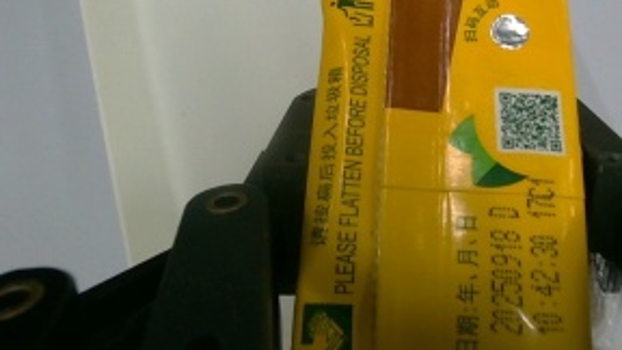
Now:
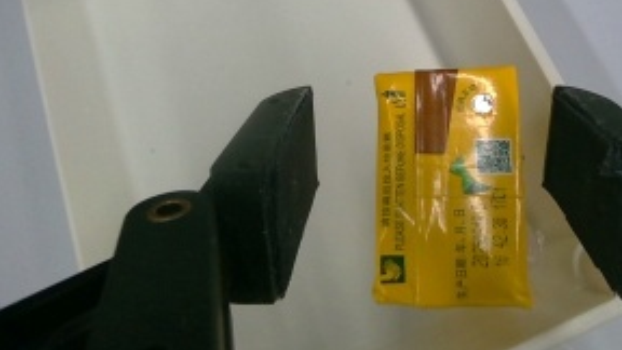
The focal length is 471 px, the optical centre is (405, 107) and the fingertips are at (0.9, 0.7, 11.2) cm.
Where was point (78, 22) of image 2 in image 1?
out of view
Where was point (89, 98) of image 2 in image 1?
[130, 62]
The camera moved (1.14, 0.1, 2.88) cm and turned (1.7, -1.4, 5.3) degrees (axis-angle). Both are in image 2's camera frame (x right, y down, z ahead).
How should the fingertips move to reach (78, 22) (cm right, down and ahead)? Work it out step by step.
Same point in image 1: out of view, so can't triangulate
Depth ≈ 26.1 cm
Right of the camera ≈ -18.3 cm
Down from the camera ≈ -4.8 cm
Offset = (right, down, depth) - fingertips = (-18.3, -4.8, 26.1) - (0.9, 0.7, 11.2) = (-19.2, -5.5, 14.9) cm
Would the fingertips close on that exact spot? no
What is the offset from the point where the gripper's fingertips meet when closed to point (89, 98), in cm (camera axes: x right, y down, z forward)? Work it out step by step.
Same point in image 1: (130, 62)
Lens distortion: small
Without the rotation = (130, 62) rotated by (-1.7, 1.4, -5.3) degrees = (143, 101)
Disparity in x = 143 - 89 = 54 px
Pixels from centre = 143 - 405 = -262 px
Depth = (focal length · move right - pixels from centre · move ahead) / disparity = (471 · 1.14 - (-262) · 2.88) / 54 = (536.94 - (-754.56)) / 54 = 1291.5 / 54 = 23.9 cm
Right of the camera ≈ -16.2 cm
Down from the camera ≈ -0.5 cm
Offset = (right, down, depth) - fingertips = (-16.2, -0.5, 23.9) - (0.9, 0.7, 11.2) = (-17.1, -1.2, 12.7) cm
Would the fingertips close on that exact spot? no
